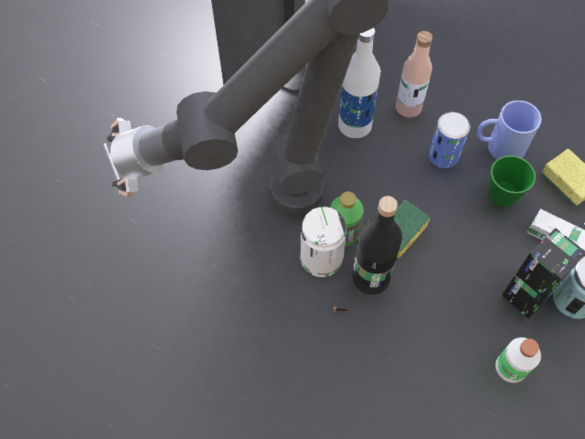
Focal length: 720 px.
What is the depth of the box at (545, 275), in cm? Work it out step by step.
Real size ≈ 7.0 cm
Opposite edges: (526, 259), (558, 286)
Size in pixels = √((558 − 526)² + (286 − 259)²) = 42 px
Distance = focal length × real size / size in pixels = 720 × 7.0 / 42 = 120.0 cm
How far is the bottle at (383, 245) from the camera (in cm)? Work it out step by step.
Real size ≈ 7.2 cm
Opposite edges: (358, 239), (398, 250)
Size in pixels = √((398 − 358)² + (250 − 239)²) = 41 px
Distance = focal length × real size / size in pixels = 720 × 7.2 / 41 = 126.4 cm
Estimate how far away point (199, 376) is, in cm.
134.6
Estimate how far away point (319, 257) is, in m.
1.35
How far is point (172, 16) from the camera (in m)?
1.77
